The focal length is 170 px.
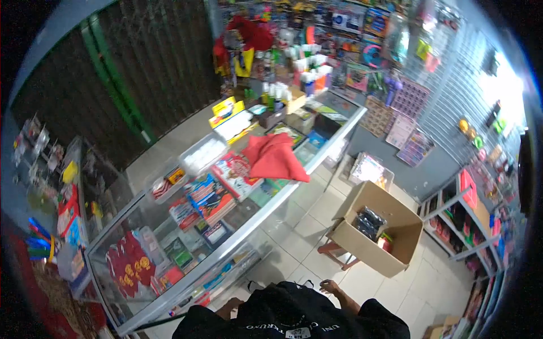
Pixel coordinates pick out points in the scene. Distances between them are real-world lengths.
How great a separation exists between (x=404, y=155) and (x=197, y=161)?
1.746m

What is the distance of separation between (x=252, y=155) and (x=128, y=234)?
0.655 m

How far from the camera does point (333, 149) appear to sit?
189.6 cm

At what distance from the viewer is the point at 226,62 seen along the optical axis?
1858mm

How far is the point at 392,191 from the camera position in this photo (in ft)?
4.852

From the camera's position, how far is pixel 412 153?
1.234 meters

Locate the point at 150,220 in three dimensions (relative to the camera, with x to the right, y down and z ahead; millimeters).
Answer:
(-1173, 492, 1445)

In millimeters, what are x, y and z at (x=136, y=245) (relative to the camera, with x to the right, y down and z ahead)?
(-540, 305, 532)

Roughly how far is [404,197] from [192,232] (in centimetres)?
199.4

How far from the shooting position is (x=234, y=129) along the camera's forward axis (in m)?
0.626

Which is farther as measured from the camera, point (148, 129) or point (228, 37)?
point (148, 129)

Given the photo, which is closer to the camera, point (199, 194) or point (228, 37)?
point (199, 194)

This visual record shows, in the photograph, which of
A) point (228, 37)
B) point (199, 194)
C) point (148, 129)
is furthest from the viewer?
point (148, 129)

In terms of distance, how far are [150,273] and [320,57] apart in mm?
1208

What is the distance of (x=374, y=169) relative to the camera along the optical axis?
1.589 m

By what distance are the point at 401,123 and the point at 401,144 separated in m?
0.221

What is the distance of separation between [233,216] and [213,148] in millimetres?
451

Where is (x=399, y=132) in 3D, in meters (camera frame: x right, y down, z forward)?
(1.193, -0.363, 1.193)

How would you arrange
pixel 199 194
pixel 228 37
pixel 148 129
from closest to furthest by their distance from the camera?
pixel 199 194 → pixel 228 37 → pixel 148 129

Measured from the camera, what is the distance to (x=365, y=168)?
63.84 inches

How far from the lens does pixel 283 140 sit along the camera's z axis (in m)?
0.592

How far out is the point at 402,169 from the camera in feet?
4.607
